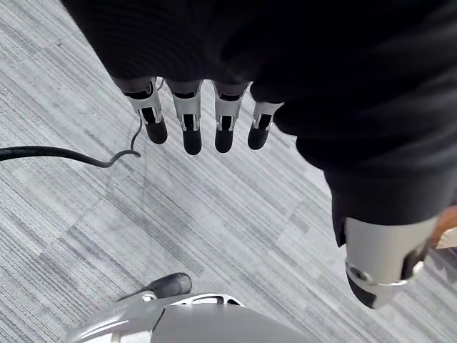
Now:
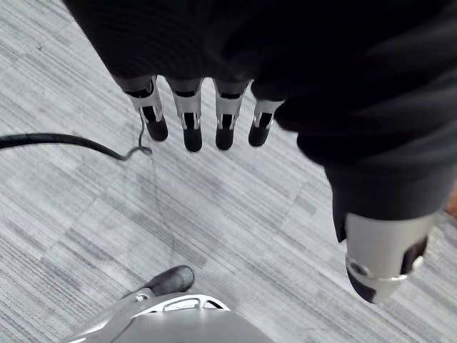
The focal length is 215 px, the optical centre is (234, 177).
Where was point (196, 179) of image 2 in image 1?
[201, 189]
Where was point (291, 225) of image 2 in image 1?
[286, 241]
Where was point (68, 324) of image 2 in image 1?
[61, 323]
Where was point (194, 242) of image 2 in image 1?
[194, 250]
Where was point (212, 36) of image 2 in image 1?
on the gripper
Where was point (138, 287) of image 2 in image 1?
[135, 290]
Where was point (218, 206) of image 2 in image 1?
[220, 217]
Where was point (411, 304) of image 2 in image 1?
[388, 325]
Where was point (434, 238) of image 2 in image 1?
hidden
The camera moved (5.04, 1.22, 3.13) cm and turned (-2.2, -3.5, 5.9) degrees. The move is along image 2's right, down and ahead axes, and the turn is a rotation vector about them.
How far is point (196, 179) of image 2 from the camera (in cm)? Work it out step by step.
In image 1: (201, 189)
Lens distortion: small
With the camera's turn undone = (201, 189) rotated by (2.2, 3.5, -5.9) degrees = (215, 183)
Disparity in x = 215 - 196 = 19 px
Pixels from centre = 215 - 234 = -19 px
Depth = (focal length · move right - pixels from centre · move ahead) / disparity = (215 · 5.04 - (-19) · 3.13) / 19 = (1083.6 - (-59.47)) / 19 = 1143.07 / 19 = 60.2 cm
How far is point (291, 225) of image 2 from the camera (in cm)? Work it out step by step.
In image 1: (286, 241)
Lens distortion: small
With the camera's turn undone = (286, 241) rotated by (2.2, 3.5, -5.9) degrees = (305, 227)
Disparity in x = 305 - 291 = 14 px
Pixels from centre = 305 - 234 = 71 px
Depth = (focal length · move right - pixels from centre · move ahead) / disparity = (215 · 5.04 - 71 · 3.13) / 14 = (1083.6 - 222.23) / 14 = 861.37 / 14 = 61.5 cm
